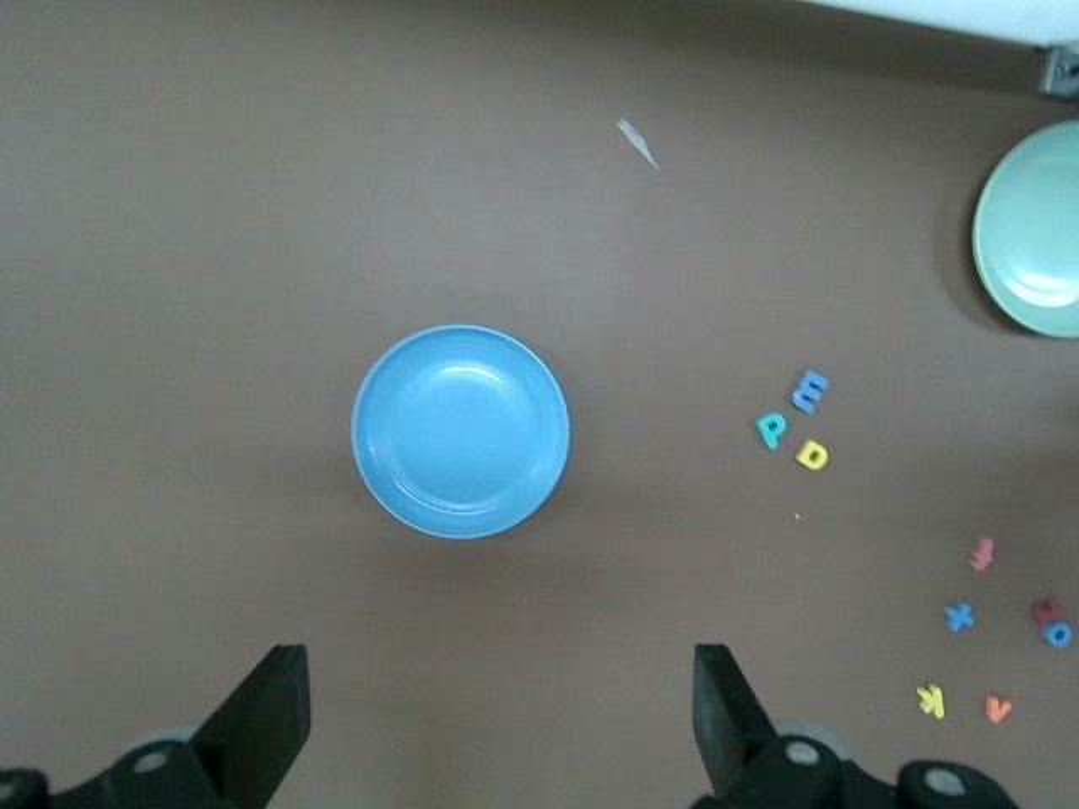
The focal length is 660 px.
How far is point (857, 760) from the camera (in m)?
0.687
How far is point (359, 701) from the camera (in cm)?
64.7
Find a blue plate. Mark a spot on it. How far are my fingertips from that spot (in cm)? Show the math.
Where the fingertips would meet: at (503, 659), depth ≈ 16.4 cm
Blue plate: at (461, 433), depth ≈ 61.6 cm
Ahead = object depth - fingertip depth = 61.6 - 16.4 = 45.2 cm
Right of the fingertips ≈ -6.8 cm
Down from the fingertips ≈ -4.2 cm
Distance = √(ahead² + right² + down²) = √(45.2² + (-6.8)² + (-4.2)²) = 45.9 cm
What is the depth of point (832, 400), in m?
0.641
